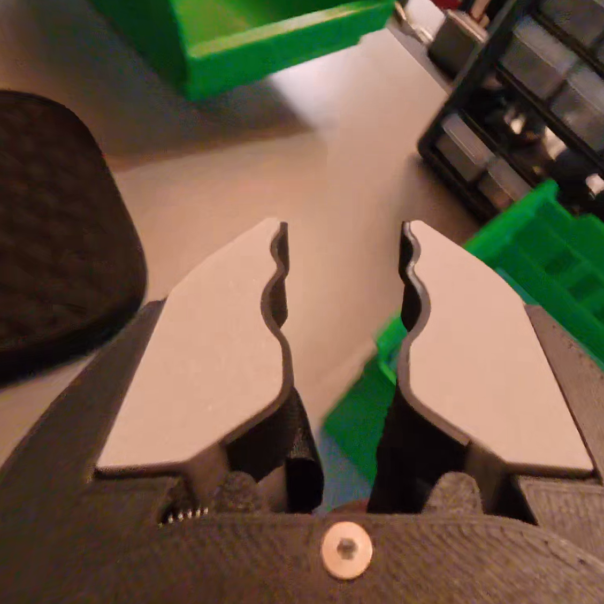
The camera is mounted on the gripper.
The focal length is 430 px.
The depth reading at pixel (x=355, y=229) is 33 centimetres.
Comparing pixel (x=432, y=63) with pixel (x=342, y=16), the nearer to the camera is pixel (x=342, y=16).
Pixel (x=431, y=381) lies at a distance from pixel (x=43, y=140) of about 28 centimetres.
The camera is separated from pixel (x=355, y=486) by 24 centimetres.
